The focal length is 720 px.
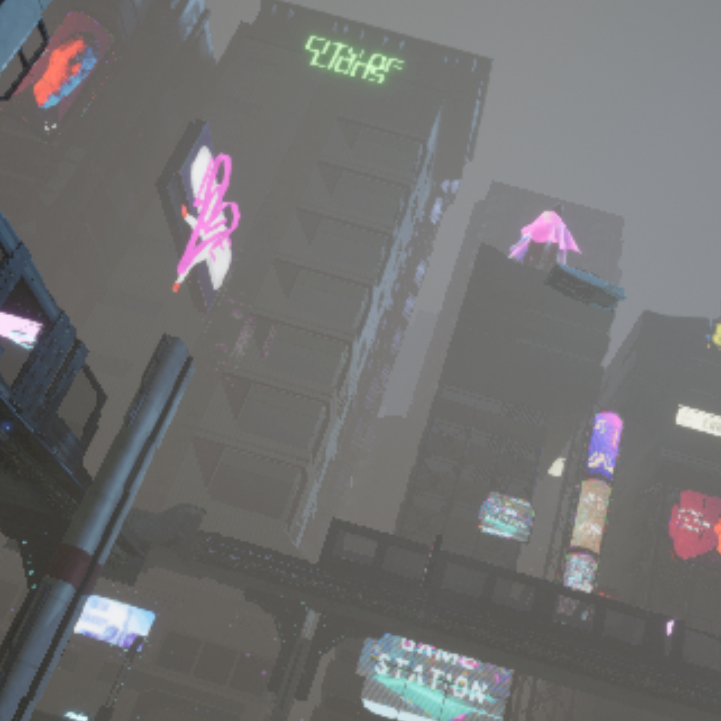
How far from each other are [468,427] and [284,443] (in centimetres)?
1452

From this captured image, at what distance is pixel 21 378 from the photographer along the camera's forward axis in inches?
775

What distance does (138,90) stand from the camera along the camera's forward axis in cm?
7638

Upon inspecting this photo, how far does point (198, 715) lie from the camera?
4524 centimetres

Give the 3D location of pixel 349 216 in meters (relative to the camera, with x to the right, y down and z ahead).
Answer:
(-0.73, -12.31, 68.24)

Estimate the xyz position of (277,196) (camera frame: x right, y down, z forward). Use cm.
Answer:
(-719, -1411, 6922)

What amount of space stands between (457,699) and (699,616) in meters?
18.5

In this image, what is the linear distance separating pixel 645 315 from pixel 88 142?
51932mm

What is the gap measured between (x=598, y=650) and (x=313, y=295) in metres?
39.6

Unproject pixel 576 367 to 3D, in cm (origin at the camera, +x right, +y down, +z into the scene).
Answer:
(1677, 77, 5514)

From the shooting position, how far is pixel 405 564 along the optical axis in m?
45.0

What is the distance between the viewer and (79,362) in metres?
22.1

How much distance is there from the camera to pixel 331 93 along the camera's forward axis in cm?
7643

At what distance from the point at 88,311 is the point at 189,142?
20.6m

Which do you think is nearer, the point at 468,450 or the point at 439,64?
the point at 468,450

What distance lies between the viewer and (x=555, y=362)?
5531 centimetres

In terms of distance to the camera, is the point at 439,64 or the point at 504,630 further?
the point at 439,64

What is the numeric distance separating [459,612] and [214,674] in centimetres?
2084

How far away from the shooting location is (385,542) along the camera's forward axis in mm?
37076

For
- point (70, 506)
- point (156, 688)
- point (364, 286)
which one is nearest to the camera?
point (70, 506)

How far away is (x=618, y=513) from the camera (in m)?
57.9

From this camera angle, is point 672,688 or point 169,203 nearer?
point 672,688

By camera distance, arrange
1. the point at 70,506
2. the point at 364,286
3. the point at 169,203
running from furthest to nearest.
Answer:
the point at 364,286
the point at 169,203
the point at 70,506
